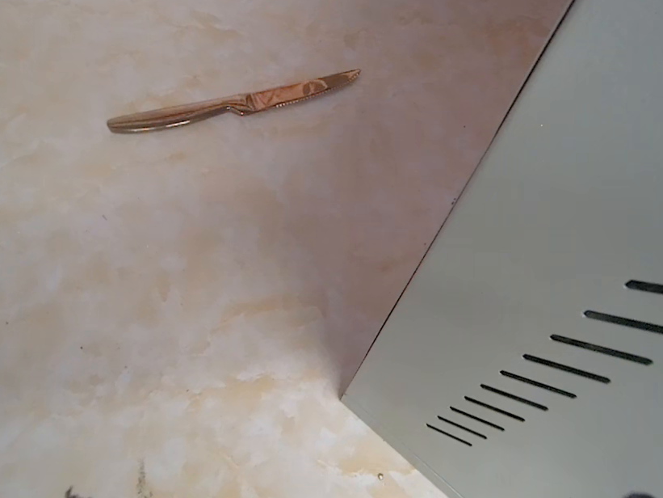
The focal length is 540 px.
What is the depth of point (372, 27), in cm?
52.3
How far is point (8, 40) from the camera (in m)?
0.45
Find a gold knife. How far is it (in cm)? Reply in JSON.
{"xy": [249, 103], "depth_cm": 45.3}
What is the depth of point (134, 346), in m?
0.35
